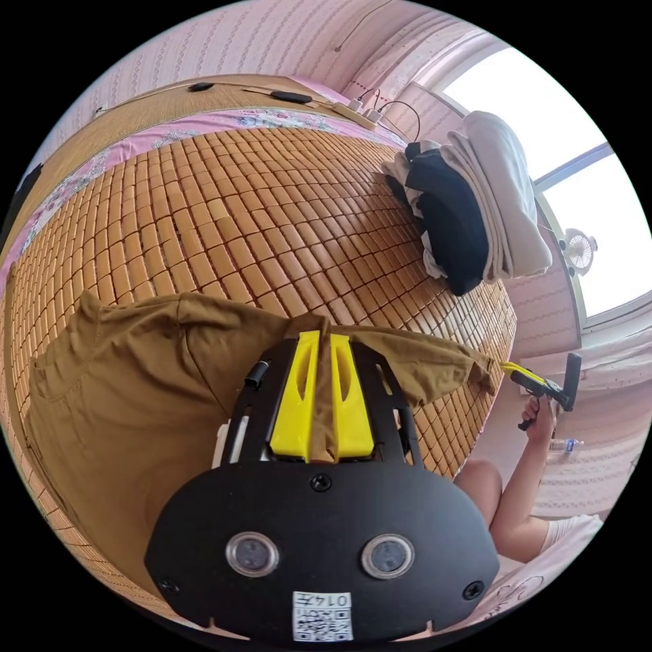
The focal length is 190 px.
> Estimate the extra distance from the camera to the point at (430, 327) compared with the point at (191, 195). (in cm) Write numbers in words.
thirteen centimetres
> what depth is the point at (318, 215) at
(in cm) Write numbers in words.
twenty-eight centimetres
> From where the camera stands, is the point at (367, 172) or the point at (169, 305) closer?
the point at (169, 305)
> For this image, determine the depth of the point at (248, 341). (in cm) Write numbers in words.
twenty centimetres
